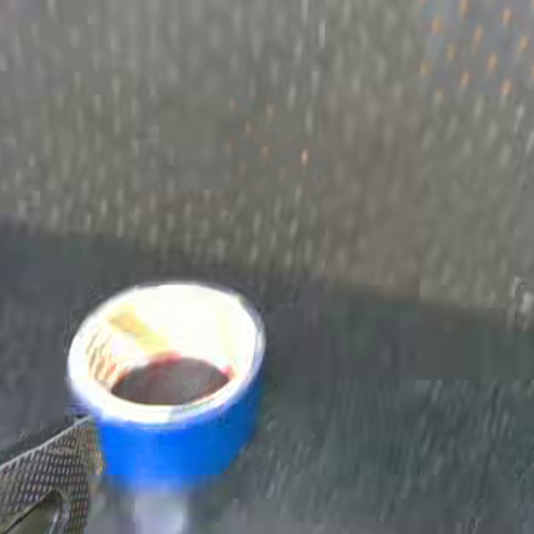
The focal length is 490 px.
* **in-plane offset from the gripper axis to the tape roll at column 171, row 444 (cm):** left: 6.5, then down: 8.7
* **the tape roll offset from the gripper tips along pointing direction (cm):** 7.1
